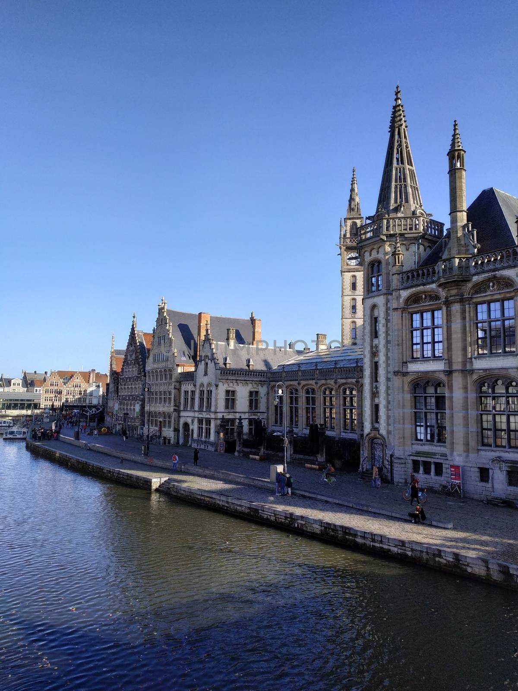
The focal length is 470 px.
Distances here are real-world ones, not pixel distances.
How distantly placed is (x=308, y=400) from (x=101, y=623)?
1269 inches

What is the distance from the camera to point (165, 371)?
190 ft

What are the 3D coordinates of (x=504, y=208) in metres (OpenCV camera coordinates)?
(14.23, -7.93, 27.23)

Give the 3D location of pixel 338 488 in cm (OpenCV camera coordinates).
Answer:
(461, 834, 2741)

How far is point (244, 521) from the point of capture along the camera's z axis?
78.2 ft

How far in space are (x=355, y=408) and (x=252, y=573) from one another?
23957mm

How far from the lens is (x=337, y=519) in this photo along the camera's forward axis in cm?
2055

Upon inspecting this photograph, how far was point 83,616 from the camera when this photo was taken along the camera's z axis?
13.8m

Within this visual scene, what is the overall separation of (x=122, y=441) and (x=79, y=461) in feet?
54.6

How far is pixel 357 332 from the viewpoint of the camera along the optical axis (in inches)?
2323

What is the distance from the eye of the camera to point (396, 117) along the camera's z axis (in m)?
34.7

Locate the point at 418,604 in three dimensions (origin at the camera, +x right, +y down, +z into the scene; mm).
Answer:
(4755, 7748, 14062)

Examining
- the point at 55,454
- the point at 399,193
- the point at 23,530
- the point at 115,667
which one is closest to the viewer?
the point at 115,667

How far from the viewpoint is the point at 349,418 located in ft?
130

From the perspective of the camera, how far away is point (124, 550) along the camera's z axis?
19641mm

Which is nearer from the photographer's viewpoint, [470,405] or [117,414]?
[470,405]

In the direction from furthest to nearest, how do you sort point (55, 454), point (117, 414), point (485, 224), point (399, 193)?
point (117, 414) → point (55, 454) → point (399, 193) → point (485, 224)

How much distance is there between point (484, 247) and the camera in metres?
26.4

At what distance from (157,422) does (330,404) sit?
84.8ft

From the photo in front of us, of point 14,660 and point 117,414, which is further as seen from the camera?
point 117,414

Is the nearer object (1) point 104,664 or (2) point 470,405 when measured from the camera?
(1) point 104,664

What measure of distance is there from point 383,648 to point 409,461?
17351 mm

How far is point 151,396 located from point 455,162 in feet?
149
